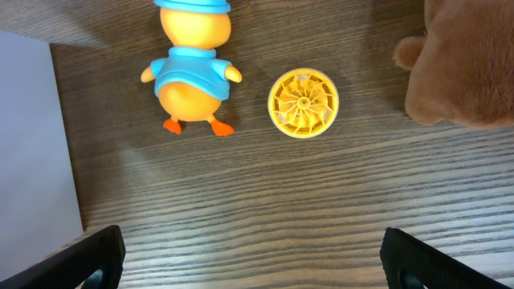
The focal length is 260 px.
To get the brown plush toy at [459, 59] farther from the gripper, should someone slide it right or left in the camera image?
right
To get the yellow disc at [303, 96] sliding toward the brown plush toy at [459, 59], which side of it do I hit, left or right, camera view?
left
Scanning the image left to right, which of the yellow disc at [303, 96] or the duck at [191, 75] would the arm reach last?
the yellow disc
